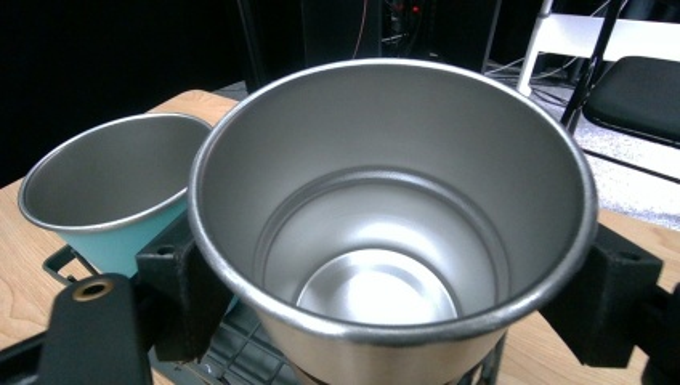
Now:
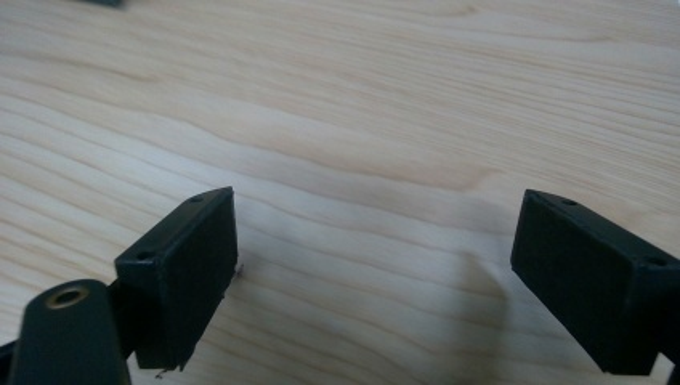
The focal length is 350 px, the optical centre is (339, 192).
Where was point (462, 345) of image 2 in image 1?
out of view
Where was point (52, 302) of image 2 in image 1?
on the gripper
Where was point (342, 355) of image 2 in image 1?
out of view
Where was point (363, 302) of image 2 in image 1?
out of view
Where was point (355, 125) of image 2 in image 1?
out of view
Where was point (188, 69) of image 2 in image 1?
out of view
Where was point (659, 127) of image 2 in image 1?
out of view
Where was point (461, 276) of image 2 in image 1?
out of view
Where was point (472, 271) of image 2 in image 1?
out of view
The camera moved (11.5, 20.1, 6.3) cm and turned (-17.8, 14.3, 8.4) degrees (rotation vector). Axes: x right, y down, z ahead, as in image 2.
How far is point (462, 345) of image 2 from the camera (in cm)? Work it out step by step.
In image 1: out of view, so can't triangulate
Estimated depth ≈ 9.8 cm
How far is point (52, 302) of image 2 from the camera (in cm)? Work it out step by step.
In image 1: it moves with the camera, so can't triangulate
Estimated depth ≈ 5.6 cm
